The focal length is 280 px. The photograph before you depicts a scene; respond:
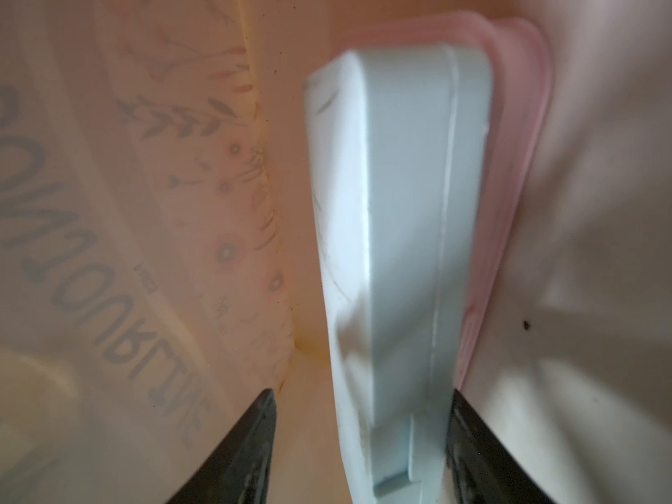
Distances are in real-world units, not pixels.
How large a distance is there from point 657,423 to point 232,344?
229mm

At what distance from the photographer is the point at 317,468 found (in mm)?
227

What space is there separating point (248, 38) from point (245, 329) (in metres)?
0.193

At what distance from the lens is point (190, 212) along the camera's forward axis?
180mm

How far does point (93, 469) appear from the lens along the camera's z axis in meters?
0.143

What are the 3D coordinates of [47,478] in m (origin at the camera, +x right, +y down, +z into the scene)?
(-0.123, 0.091, 0.132)

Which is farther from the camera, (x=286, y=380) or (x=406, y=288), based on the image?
(x=286, y=380)

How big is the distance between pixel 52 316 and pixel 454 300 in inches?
6.85

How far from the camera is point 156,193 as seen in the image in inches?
6.44

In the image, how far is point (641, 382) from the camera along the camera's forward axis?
0.197 feet

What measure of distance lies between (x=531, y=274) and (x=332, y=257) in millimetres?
69

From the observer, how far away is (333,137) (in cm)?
6.3

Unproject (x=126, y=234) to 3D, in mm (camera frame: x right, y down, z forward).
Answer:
(-110, -8, 157)

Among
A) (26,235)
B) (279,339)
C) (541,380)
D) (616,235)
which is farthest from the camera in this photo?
(279,339)

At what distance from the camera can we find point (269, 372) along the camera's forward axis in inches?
10.51

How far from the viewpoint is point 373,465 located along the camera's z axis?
85 millimetres

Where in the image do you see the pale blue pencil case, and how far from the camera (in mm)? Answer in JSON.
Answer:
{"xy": [401, 218], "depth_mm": 56}

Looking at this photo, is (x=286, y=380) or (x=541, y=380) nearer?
(x=541, y=380)
